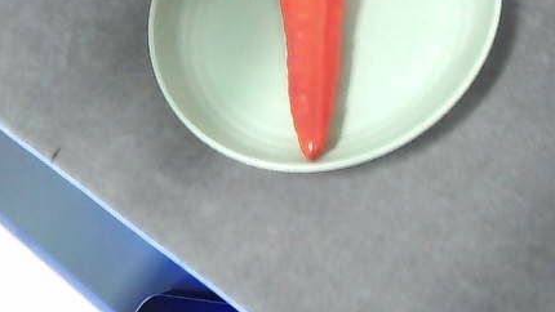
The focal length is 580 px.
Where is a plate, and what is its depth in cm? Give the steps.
Pixel: (422, 8)
Endpoints: (150, 46), (489, 46)
Apparent size = 489 − 150 = 339 px
True size ≈ 19.3 cm
Depth = focal length × true size / apparent size = 580 × 19.3 / 339 = 33.0 cm
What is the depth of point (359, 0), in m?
0.348
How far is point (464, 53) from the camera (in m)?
0.313
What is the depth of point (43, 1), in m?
0.407
